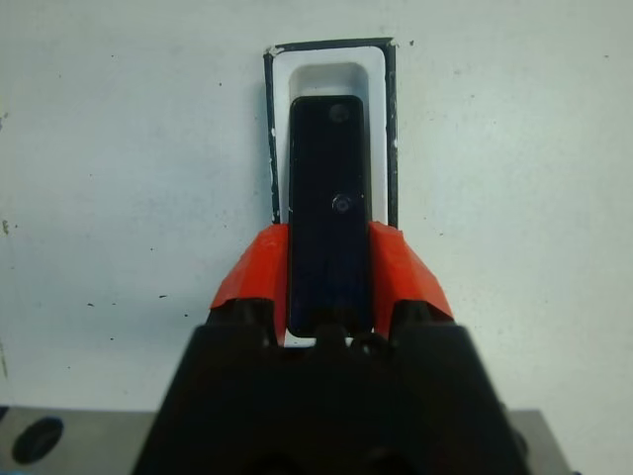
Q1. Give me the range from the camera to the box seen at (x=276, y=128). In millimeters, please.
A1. 109 millimeters.

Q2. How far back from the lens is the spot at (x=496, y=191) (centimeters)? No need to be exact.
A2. 13 centimeters.

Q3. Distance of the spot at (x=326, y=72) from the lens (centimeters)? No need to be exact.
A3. 11 centimeters.

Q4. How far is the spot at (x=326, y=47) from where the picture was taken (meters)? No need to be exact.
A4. 0.11 meters.

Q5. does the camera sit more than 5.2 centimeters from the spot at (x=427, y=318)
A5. Yep.

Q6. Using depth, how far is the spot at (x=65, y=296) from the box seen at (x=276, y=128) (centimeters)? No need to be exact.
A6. 13 centimeters.

